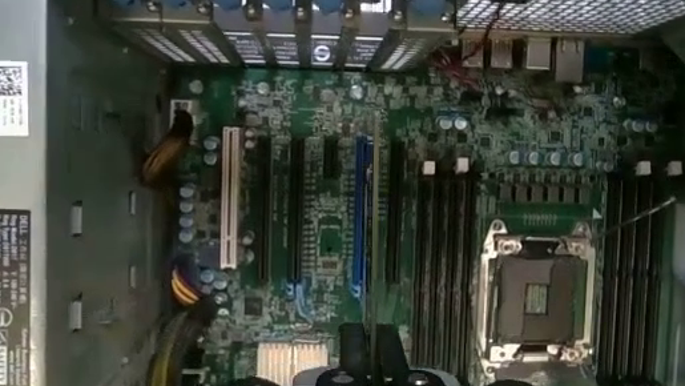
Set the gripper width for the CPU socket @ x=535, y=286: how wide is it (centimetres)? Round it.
8 cm

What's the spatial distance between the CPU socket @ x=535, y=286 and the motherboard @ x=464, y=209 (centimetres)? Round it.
7 cm

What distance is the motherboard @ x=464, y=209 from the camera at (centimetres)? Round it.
33 cm

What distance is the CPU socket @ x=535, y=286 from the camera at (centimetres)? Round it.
34 cm

